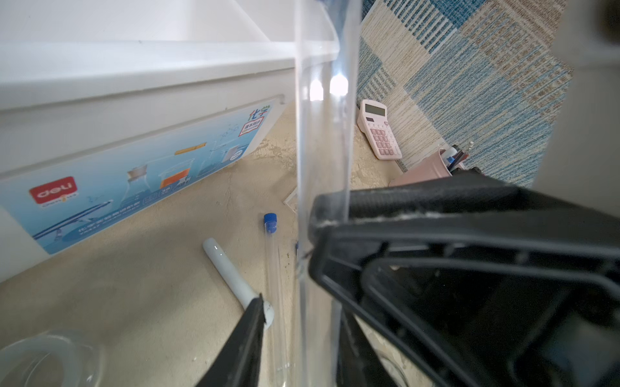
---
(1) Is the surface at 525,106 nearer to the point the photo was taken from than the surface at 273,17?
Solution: no
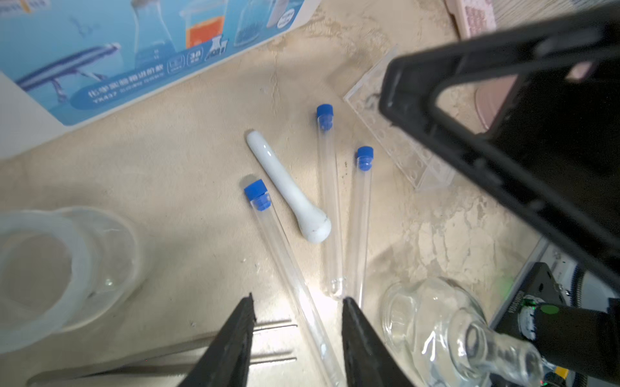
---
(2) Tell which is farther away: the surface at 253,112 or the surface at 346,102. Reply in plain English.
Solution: The surface at 346,102.
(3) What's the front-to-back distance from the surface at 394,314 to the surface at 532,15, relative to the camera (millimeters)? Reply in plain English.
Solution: Just about 201mm.
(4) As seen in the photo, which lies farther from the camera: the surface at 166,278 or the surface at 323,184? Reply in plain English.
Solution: The surface at 323,184, by depth.
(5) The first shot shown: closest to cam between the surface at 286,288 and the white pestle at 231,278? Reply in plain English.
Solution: That would be the white pestle at 231,278.
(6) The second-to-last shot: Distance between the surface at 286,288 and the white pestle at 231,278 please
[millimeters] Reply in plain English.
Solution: Around 66mm.
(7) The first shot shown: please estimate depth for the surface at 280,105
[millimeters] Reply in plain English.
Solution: It's about 229mm away.
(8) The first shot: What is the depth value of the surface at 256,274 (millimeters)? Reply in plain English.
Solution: Looks like 236mm.
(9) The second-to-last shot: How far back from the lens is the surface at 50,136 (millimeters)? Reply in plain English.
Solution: Maybe 81mm.
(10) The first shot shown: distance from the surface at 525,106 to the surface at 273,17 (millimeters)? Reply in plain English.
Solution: My estimate is 500mm.
